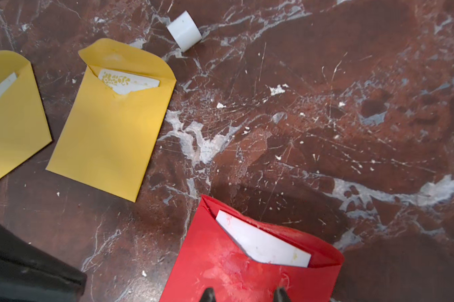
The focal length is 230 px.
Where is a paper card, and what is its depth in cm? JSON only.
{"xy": [269, 249], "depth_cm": 16.2}
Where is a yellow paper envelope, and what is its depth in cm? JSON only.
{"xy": [101, 155], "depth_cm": 21.4}
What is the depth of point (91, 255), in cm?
19.7
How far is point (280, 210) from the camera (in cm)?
17.0
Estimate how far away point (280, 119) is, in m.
0.185
